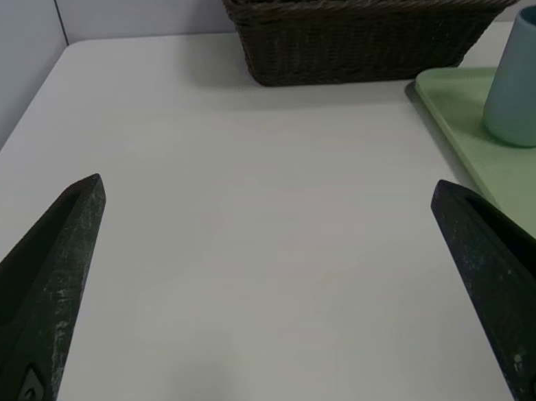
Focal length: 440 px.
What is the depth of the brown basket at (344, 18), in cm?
43.5
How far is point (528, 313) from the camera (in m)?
0.083
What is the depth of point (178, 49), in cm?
58.9
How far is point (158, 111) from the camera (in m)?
0.470
